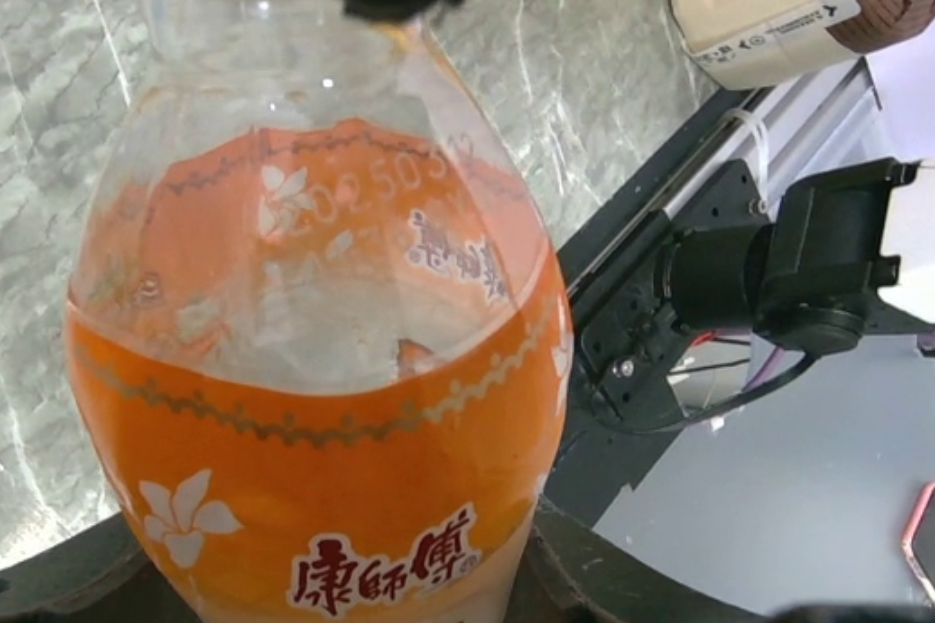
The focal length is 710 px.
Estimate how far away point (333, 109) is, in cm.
6.5
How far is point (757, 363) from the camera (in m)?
0.506
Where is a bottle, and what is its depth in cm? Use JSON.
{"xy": [318, 324], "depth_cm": 6.2}
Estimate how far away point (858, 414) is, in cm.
59.5
